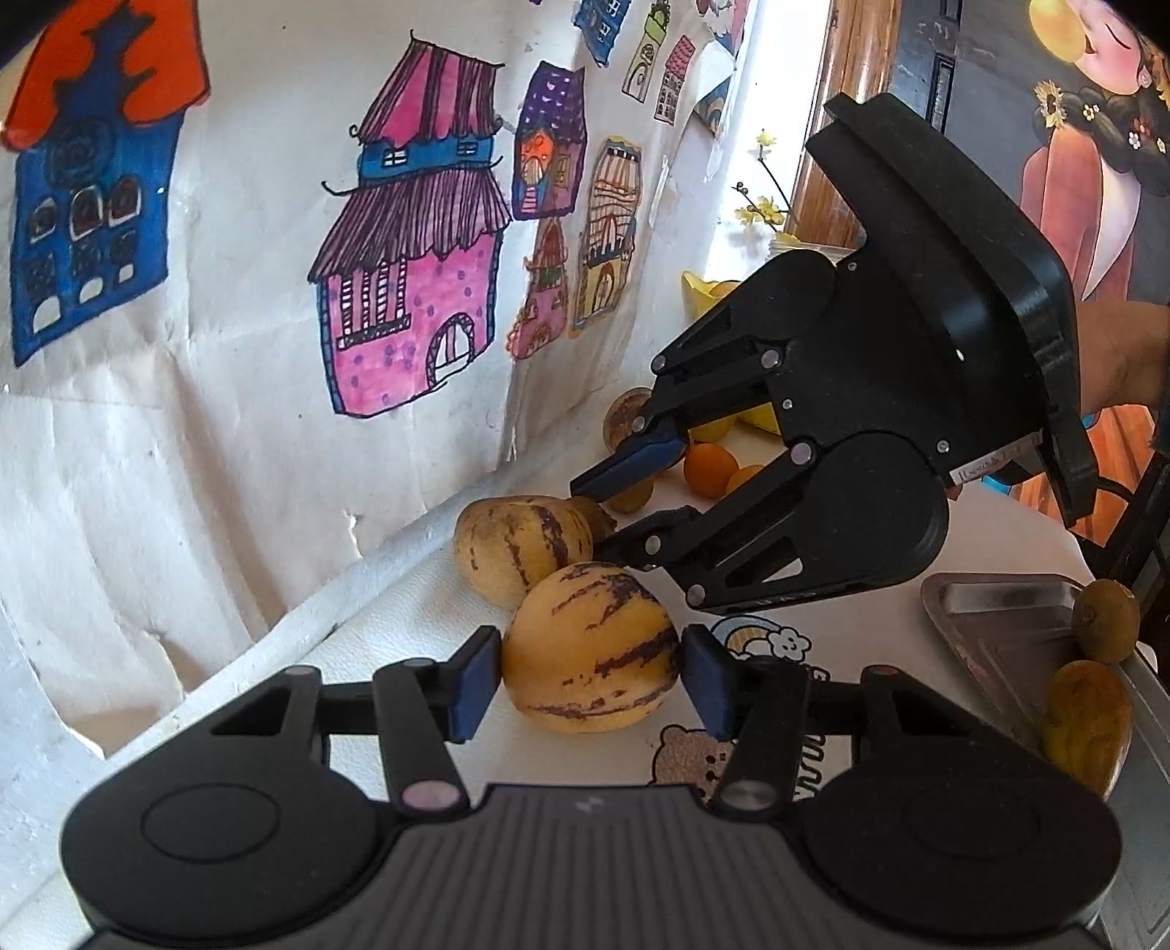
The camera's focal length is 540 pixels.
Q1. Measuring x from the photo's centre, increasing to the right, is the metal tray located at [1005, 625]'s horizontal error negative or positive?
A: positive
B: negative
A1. A

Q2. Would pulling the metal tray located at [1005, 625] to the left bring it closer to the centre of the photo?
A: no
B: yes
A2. B

